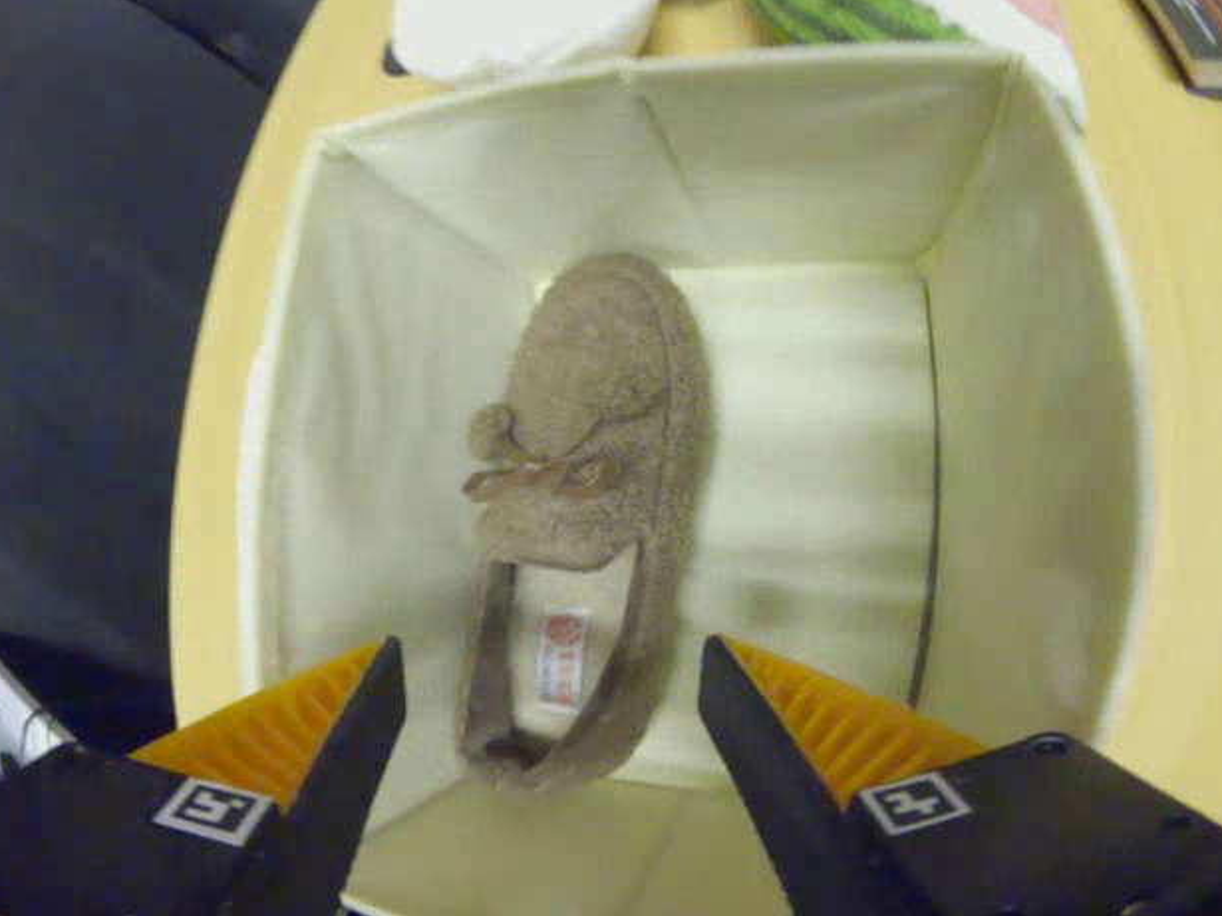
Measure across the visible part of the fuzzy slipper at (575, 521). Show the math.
Physical size: about 7.9 cm
Endpoints: (482, 511), (688, 535)
Size in pixels = sqrt((688 - 482)^2 + (535 - 511)^2) = 207 px
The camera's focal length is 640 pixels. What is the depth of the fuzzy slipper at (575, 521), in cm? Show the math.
Distance from the camera = focal length * physical size / size in pixels = 640 * 7.9 / 207 = 24.4 cm
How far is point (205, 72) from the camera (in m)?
0.66
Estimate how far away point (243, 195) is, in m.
0.46
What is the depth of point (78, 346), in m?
0.64
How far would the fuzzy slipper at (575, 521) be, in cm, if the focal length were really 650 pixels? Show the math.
Distance from the camera = focal length * physical size / size in pixels = 650 * 7.9 / 207 = 24.8 cm
